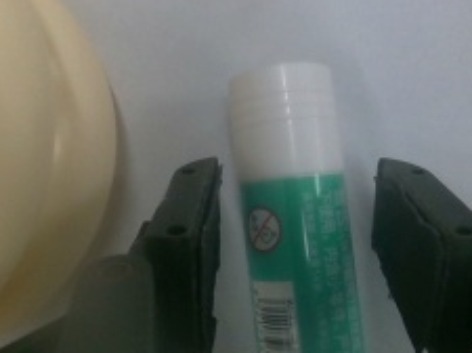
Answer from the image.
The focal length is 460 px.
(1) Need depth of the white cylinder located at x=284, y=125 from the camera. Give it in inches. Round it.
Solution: Approximately 4 in
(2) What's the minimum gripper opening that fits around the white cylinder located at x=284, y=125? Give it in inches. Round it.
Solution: Approximately 1 in
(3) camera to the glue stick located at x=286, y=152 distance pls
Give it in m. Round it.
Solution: Approximately 0.10 m
